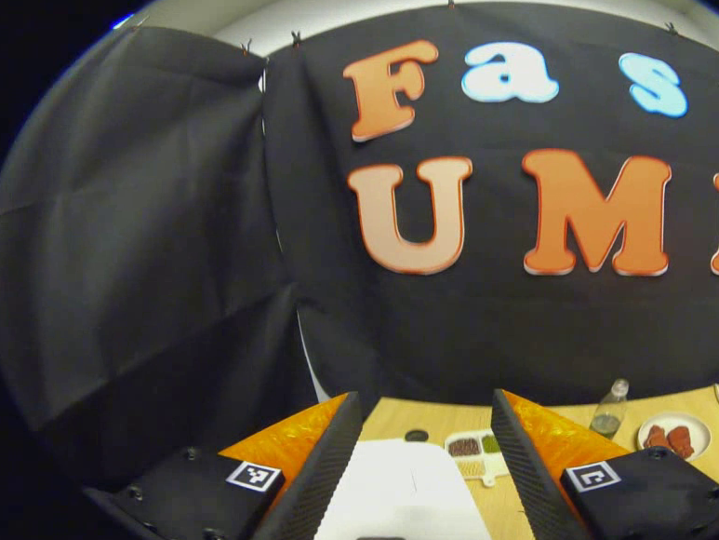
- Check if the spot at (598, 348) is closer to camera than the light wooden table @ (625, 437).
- no
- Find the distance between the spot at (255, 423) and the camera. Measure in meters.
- Maybe 0.803 meters.
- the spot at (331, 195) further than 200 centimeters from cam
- no
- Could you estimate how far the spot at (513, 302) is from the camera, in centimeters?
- Roughly 62.8 centimeters.
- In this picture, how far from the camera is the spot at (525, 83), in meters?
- 0.500 meters.
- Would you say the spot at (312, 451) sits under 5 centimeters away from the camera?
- no
